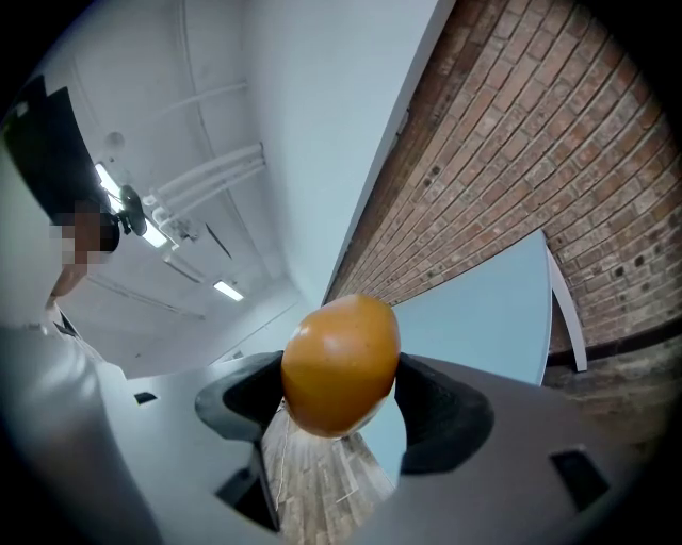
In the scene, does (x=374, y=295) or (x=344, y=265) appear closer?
(x=374, y=295)

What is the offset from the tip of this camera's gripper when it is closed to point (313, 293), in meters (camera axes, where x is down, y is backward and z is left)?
(0.342, -3.103, 0.502)

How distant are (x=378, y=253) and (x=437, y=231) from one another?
0.52 metres

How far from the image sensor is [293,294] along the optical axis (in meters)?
4.67

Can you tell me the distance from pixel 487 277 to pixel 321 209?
1138mm

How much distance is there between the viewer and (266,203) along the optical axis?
2.34 m

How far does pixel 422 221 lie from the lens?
76.1cm

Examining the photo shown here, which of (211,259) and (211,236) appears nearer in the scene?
(211,236)

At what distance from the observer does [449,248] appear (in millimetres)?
716

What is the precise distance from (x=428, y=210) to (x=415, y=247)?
0.25 meters

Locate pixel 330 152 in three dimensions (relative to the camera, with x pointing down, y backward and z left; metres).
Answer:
(-0.683, -0.780, 0.046)

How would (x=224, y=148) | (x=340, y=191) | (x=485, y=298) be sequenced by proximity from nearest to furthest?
(x=485, y=298) → (x=340, y=191) → (x=224, y=148)

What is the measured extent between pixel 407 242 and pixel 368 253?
0.43m

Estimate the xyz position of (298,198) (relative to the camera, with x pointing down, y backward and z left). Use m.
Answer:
(-0.702, -1.393, 0.373)

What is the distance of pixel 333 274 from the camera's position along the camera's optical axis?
186.6 cm

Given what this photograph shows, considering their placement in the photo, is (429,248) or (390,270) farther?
(390,270)

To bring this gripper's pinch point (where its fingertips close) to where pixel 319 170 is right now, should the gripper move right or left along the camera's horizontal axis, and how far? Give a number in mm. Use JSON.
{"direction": "left", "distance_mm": 124}

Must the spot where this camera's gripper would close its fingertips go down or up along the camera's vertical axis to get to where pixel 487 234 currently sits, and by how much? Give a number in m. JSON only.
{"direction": "up", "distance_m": 0.218}

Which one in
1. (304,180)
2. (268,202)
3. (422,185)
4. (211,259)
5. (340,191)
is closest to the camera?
(422,185)

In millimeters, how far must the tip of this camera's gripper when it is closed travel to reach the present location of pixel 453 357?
401

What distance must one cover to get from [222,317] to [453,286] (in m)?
5.25

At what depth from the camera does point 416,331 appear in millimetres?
636

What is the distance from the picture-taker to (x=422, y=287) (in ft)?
3.32

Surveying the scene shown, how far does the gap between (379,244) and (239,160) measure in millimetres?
1671

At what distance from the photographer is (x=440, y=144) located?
47.4 centimetres

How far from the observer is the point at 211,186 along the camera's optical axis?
1305 millimetres

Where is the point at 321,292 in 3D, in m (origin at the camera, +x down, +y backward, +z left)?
(0.315, -2.709, 0.301)
